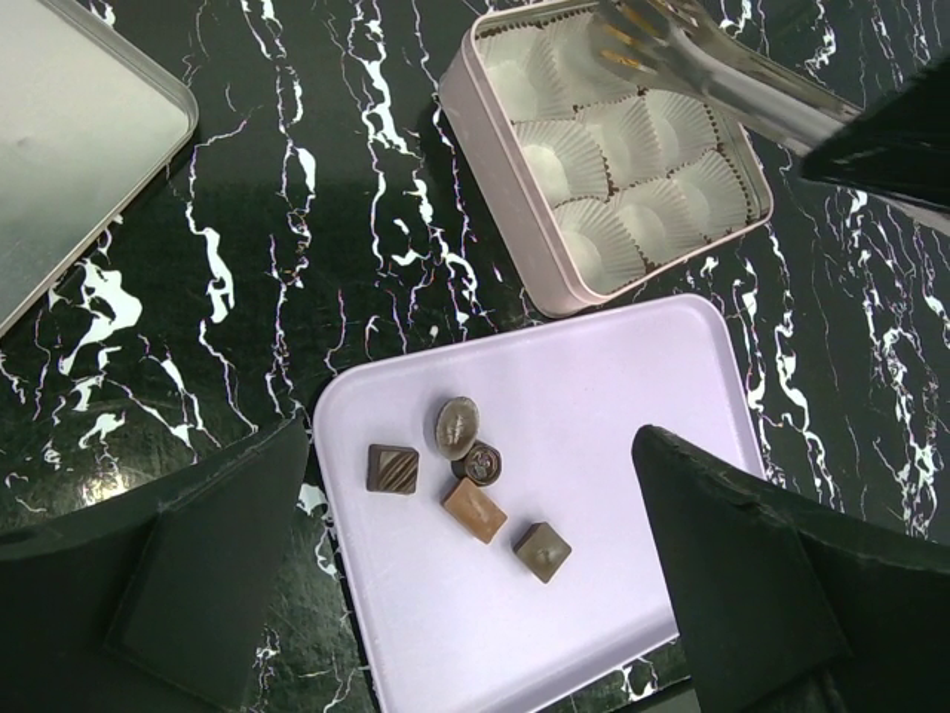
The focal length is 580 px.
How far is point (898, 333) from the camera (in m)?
0.531
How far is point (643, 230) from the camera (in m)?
0.418
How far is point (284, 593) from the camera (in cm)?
30.5
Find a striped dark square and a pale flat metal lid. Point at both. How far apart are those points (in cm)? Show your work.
Striped dark square: pixel (392, 468), depth ≈ 31.9 cm
Pale flat metal lid: pixel (74, 134), depth ≈ 29.5 cm
Offset in the image plane ≈ 23.8 cm
Depth offset = 31.9 - 29.5 = 2.4 cm
Straight-line distance = sqrt(offset in the image plane^2 + depth offset^2) = sqrt(23.8^2 + 2.4^2) = 23.9 cm
